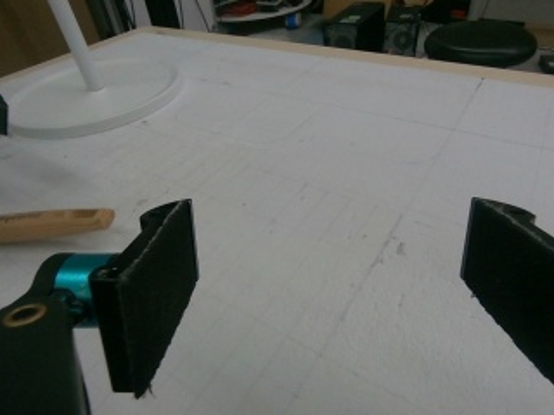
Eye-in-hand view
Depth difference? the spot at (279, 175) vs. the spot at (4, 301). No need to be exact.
Estimated 7 centimetres.

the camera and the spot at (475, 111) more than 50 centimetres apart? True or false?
False

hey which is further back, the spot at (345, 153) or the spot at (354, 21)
The spot at (354, 21) is further away.

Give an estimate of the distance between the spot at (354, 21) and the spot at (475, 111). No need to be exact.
Around 150 centimetres, point to point.

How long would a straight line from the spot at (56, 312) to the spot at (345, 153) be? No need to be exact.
About 29 centimetres, straight-line.

